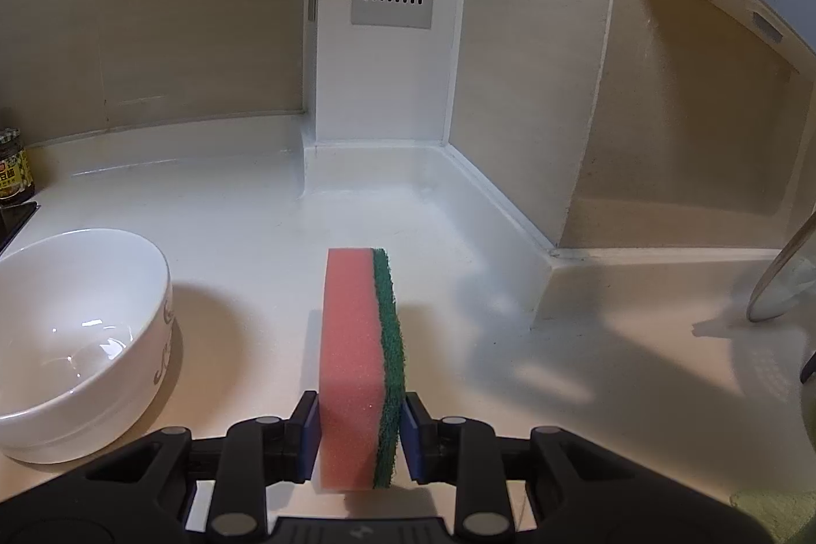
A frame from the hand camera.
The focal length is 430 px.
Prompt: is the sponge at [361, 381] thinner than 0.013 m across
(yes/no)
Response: No.

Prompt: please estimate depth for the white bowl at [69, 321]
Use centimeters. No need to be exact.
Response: Depth: 25 cm.

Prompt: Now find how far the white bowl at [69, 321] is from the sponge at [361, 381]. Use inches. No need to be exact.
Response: It's about 9 in.

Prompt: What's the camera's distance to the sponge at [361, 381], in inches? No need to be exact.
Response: Depth: 5 in.

